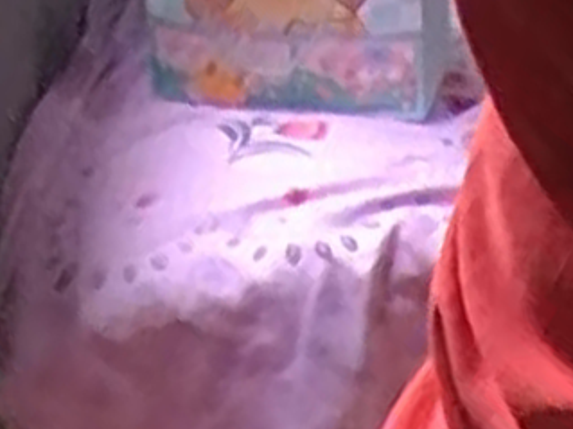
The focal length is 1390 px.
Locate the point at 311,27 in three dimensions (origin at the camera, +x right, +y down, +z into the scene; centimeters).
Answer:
(1.9, -14.5, 107.4)

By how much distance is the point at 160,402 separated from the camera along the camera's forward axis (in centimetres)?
100.3

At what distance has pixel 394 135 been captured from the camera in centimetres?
106.1

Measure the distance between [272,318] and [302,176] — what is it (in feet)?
0.361

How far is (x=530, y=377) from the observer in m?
0.292

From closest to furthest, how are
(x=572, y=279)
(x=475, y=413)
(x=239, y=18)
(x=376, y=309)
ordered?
(x=572, y=279), (x=475, y=413), (x=376, y=309), (x=239, y=18)

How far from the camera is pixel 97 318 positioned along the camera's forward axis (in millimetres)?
979

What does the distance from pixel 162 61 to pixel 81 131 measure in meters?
0.091

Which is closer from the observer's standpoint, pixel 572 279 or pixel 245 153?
pixel 572 279

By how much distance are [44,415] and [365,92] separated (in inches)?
13.77

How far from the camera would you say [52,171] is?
102.6cm

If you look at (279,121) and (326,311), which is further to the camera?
(279,121)

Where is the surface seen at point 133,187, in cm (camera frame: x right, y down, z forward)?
(-11.1, -2.0, 101.6)

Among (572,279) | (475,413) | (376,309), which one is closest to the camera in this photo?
(572,279)

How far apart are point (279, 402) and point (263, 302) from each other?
0.271ft

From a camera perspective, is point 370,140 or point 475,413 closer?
point 475,413

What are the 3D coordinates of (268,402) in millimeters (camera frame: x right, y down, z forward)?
(-13, 136, 1008)

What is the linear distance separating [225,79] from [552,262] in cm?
82.1

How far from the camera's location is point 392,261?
0.962 metres

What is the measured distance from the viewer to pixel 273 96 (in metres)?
1.101

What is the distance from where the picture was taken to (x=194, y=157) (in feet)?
3.438

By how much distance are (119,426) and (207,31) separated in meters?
0.307

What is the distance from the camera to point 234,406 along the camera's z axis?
1.010m
